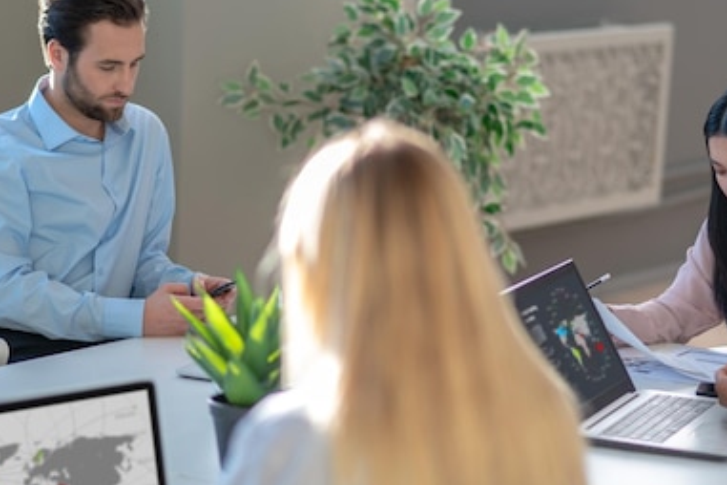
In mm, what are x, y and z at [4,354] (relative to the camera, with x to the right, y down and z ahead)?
(-612, 191, 3263)

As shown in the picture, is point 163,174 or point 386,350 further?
point 163,174

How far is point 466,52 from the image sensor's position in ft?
16.8

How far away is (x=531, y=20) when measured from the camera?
234 inches

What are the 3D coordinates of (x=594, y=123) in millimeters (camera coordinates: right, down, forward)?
(745, -385, 6081)

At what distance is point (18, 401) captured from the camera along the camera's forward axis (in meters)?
2.14

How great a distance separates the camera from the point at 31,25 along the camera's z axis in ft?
14.9

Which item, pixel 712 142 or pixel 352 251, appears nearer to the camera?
pixel 352 251

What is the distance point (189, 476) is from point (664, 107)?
4082 millimetres

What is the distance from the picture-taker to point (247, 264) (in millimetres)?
4890

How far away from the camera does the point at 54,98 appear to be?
3485 millimetres

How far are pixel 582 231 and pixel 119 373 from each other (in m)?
3.48

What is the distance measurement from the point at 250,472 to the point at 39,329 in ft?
5.70

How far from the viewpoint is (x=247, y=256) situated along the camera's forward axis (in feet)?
16.0

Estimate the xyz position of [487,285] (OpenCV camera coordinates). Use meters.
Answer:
(0.11, 0.04, 1.65)

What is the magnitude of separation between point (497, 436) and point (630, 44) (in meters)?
4.62

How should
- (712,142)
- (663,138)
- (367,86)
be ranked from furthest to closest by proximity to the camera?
(663,138), (367,86), (712,142)

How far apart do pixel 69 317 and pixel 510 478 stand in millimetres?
1783

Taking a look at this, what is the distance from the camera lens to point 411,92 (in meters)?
4.58

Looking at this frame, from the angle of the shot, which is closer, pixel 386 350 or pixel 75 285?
pixel 386 350

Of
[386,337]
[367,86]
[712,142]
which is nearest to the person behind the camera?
[386,337]

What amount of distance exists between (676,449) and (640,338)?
2.27 ft

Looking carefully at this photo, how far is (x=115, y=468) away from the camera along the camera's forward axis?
2.20 m
